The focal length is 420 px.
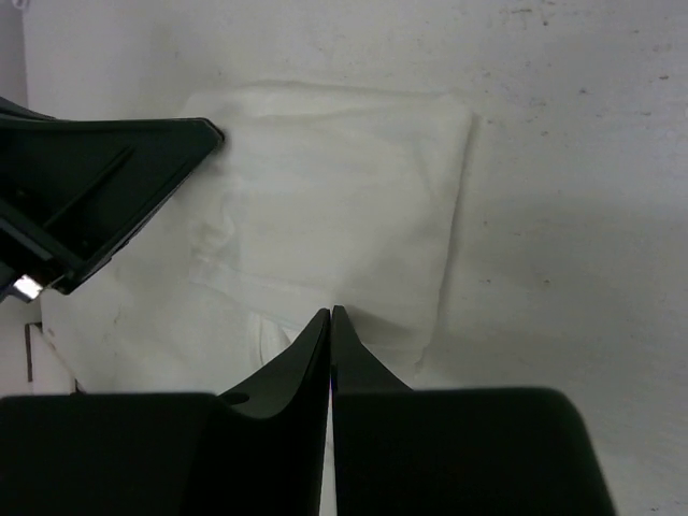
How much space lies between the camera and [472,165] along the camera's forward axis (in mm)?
144

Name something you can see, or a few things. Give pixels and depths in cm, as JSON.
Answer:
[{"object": "cloth", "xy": [333, 194], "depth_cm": 18.2}]

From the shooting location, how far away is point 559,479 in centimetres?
2.9

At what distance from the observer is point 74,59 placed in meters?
0.400

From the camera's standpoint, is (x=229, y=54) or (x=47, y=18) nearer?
(x=229, y=54)

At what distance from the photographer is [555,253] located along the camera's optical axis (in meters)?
0.129

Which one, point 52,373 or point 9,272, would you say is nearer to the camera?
point 9,272

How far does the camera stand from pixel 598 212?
12.0cm

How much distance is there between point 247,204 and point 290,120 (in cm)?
4.9

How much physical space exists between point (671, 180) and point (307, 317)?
5.59 inches

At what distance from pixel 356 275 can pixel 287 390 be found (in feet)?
0.329

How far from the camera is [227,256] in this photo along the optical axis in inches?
9.19

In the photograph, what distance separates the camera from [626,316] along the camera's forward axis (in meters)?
0.118

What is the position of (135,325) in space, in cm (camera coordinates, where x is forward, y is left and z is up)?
(36.1, 18.0, -5.4)

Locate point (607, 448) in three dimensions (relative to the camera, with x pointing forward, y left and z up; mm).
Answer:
(125, -78, -56)

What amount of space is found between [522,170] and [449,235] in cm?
3.3

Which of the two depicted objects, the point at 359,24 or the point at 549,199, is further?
the point at 359,24

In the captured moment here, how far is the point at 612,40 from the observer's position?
4.49 inches
